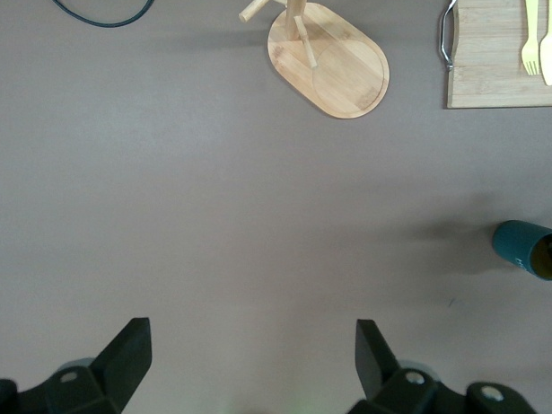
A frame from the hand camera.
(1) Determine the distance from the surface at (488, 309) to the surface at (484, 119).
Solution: 357 millimetres.
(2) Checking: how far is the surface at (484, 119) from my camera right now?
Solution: 605 millimetres.
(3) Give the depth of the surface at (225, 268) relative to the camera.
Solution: 648 millimetres.
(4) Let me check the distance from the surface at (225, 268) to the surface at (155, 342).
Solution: 208 millimetres.
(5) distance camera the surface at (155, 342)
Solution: 673 millimetres.
